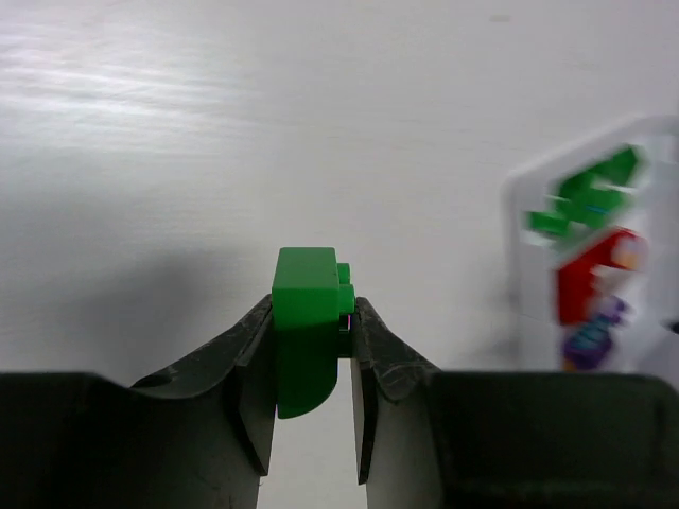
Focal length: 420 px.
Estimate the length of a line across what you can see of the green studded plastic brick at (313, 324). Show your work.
Real span ≈ 5.3 cm
Edges: (313, 248), (313, 408)
Apparent span = 408 − 248 = 160 px
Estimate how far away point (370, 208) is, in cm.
28.5
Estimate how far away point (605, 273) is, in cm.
46.1
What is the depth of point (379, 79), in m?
0.268
